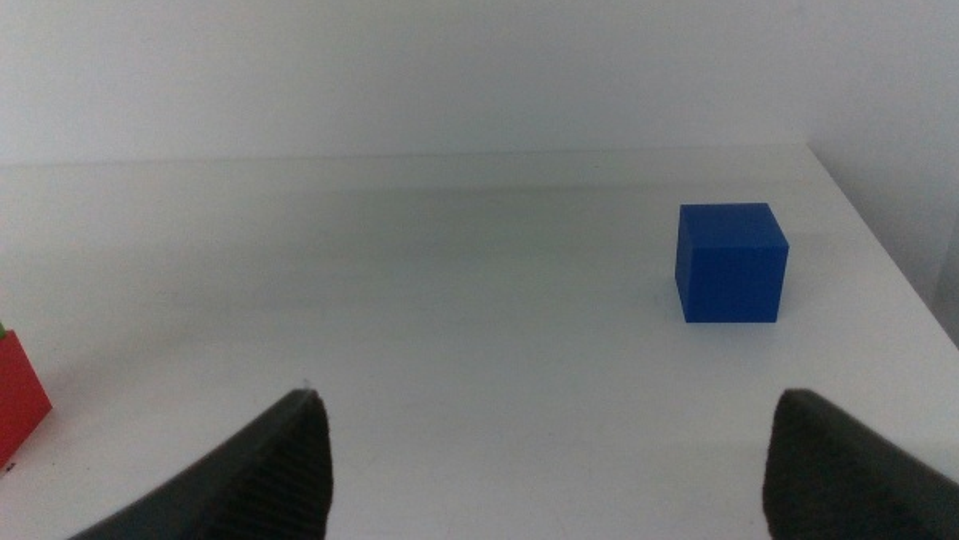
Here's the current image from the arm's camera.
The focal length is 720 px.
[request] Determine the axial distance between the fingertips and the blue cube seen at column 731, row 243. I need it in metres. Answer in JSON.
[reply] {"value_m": 0.268}
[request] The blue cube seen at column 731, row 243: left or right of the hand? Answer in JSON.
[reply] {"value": "right"}
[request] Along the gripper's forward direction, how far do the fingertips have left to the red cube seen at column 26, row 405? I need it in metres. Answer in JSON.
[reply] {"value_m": 0.206}
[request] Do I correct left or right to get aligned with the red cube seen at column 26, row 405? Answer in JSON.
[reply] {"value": "left"}
